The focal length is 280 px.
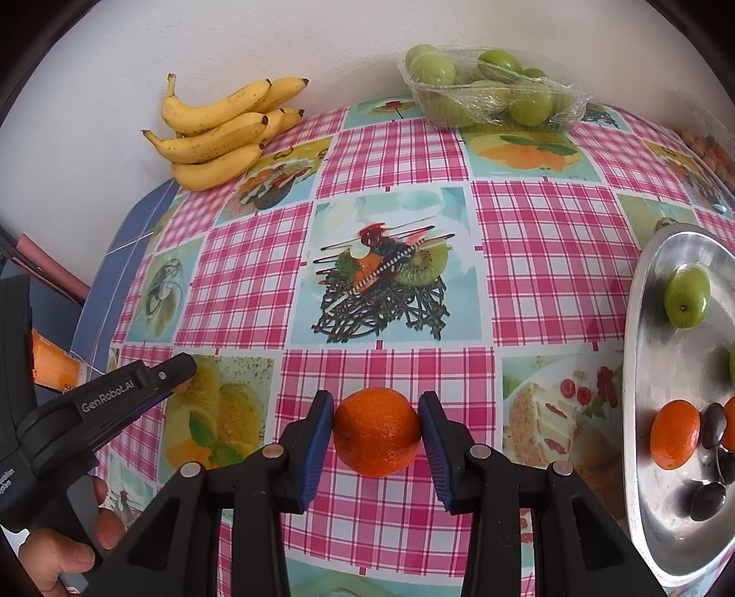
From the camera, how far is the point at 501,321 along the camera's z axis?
5.57 inches

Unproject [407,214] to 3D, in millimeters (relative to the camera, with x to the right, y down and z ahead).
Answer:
(24, -75, 185)

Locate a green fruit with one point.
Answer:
[688,296]

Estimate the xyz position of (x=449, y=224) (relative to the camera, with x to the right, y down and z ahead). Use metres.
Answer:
(0.050, -0.065, 0.173)

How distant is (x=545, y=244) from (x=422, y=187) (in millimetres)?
98

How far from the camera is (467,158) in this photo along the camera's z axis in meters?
0.192

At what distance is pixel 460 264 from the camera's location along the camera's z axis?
16.0cm

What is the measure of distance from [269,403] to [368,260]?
110 millimetres

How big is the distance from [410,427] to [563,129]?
12.02 inches

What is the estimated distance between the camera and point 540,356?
12.8cm

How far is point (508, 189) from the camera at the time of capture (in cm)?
17.1

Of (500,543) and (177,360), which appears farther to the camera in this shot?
(177,360)

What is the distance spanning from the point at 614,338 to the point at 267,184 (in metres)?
0.319

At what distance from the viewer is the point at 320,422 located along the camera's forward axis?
0.097 meters

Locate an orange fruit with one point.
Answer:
(674,434)

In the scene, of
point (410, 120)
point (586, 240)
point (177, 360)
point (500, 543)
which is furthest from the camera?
point (410, 120)

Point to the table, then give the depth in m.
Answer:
[381,152], 0.223 m

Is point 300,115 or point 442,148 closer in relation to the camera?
point 442,148

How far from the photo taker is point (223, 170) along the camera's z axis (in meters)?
0.270

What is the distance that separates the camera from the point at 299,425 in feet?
0.308
